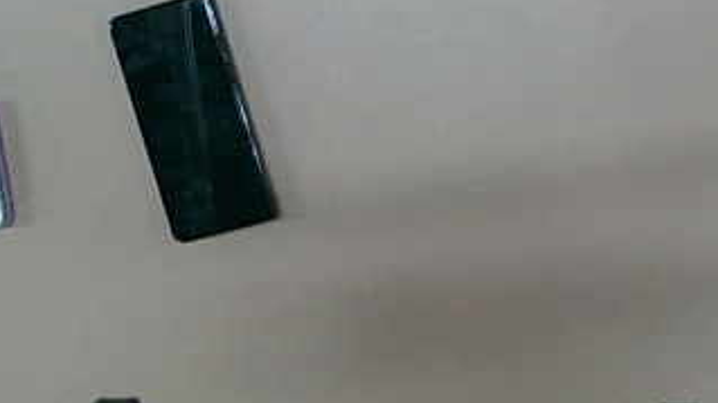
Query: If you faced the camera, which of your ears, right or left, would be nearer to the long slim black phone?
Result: right
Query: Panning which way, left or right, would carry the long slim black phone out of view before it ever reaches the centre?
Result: right
